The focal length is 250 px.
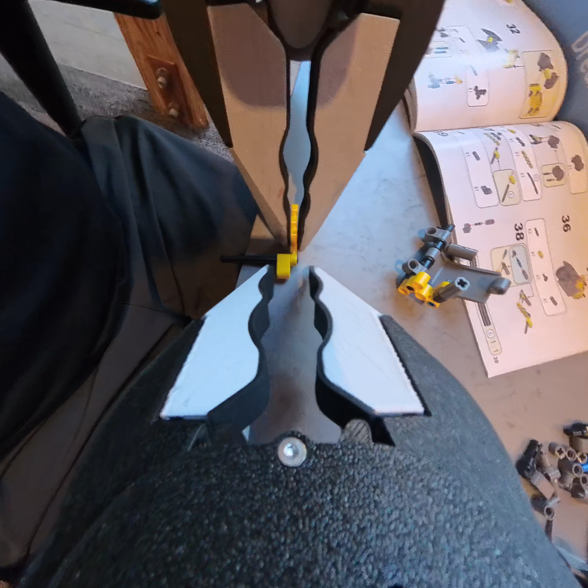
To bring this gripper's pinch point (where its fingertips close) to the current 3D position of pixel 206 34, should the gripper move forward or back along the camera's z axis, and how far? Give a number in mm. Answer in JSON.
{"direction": "back", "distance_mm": 70}

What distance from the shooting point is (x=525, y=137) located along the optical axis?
0.182 metres

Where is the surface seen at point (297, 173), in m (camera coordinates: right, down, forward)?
(0.003, -0.083, 0.170)

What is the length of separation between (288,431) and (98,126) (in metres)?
0.349

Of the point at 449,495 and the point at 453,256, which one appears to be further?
the point at 453,256

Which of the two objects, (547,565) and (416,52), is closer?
(547,565)

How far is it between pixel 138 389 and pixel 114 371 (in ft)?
0.636

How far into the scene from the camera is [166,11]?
0.078 metres

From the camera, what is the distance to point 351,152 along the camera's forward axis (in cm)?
11.0

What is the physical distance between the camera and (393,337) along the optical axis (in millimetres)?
87

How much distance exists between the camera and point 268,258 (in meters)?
0.153

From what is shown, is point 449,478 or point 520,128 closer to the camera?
point 449,478

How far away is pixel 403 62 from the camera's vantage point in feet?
0.295

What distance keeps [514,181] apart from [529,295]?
83mm

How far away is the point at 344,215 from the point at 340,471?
15.3 centimetres

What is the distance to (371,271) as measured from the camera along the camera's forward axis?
0.542ft

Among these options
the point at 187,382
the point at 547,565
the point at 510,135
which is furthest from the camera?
the point at 510,135

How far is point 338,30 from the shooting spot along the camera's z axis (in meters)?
0.086

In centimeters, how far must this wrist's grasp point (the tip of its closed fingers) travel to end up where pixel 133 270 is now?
17.9

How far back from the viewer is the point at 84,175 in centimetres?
21.5

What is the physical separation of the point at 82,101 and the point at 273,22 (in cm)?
121.9

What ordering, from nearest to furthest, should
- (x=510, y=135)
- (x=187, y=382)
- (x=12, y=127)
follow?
(x=187, y=382)
(x=12, y=127)
(x=510, y=135)

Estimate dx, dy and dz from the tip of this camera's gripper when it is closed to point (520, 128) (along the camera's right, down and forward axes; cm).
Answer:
(17.3, -11.2, 3.5)

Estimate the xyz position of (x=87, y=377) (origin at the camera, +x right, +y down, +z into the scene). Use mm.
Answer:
(-175, 70, 208)

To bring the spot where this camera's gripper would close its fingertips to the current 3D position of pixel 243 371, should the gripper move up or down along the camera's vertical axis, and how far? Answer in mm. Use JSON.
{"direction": "down", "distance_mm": 37}

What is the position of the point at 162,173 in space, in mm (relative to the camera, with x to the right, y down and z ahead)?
(-138, -126, 259)

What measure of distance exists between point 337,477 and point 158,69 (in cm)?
105.3
